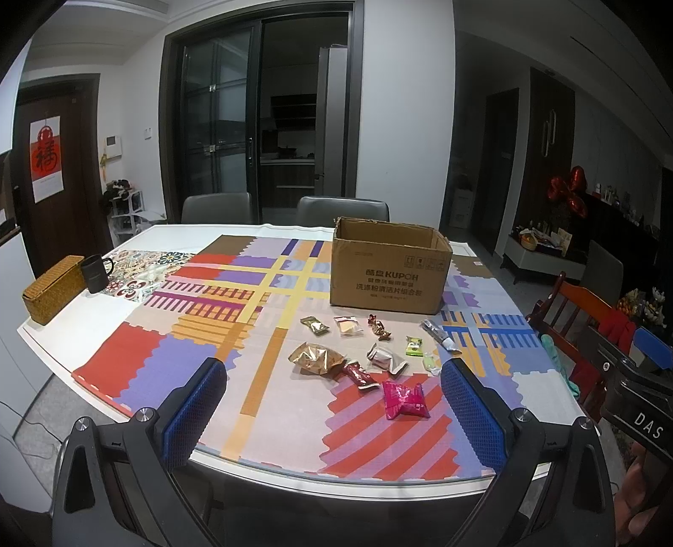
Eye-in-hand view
Is the spot at (378, 313) less than 0.2 m out from the lens? Return JSON. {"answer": false}
Next, the distance between the spot at (386, 131) and the spot at (360, 99). [metres] Return JSON. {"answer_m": 0.26}
Need the closer of the spot at (291, 213) and the spot at (360, 99) to the camera. Return JSON. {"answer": "spot at (360, 99)"}
